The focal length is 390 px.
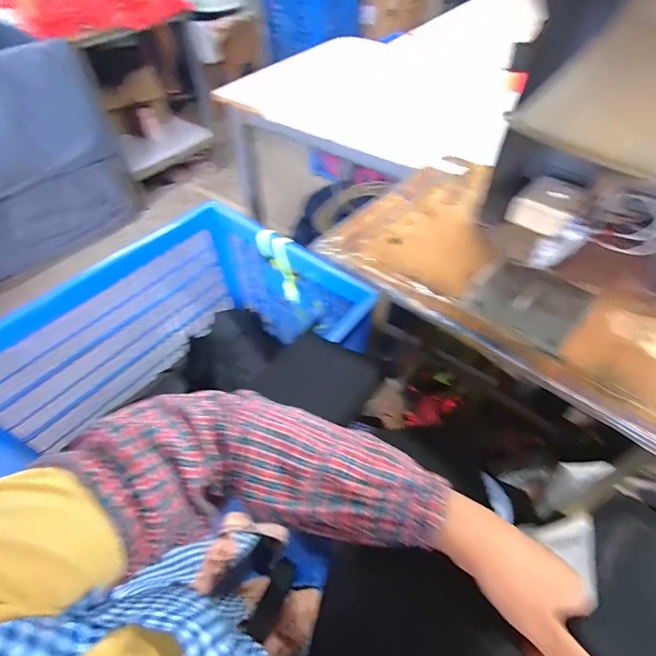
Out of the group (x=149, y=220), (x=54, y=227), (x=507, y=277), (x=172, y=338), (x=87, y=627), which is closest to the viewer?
(x=87, y=627)

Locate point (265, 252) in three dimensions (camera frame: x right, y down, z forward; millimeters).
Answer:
(-167, -202, 1042)

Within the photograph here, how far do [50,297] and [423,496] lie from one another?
0.97 metres

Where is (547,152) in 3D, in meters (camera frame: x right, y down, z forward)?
(0.384, -0.308, 0.679)

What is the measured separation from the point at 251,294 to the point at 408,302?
0.94 m

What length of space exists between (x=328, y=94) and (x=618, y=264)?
106.2 cm

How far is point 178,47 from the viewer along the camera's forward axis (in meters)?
1.92

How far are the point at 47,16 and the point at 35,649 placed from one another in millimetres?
1926

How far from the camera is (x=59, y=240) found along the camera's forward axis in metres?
1.72

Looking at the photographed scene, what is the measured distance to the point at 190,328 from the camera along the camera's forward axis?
1.30m

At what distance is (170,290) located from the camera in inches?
46.43

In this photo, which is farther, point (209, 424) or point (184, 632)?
point (209, 424)

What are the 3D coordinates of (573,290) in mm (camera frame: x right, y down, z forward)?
(327, -50, 515)

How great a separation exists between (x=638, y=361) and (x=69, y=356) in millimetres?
1209

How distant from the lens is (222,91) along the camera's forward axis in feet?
3.35

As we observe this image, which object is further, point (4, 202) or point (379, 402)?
point (4, 202)

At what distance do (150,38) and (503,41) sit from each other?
144.9 cm

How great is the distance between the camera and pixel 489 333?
1.559ft

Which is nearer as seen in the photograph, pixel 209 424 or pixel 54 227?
pixel 209 424

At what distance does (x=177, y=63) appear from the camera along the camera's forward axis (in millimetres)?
2048

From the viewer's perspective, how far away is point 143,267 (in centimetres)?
105.7

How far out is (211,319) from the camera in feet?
4.37

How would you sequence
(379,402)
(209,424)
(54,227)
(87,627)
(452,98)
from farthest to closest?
1. (54,227)
2. (452,98)
3. (379,402)
4. (209,424)
5. (87,627)
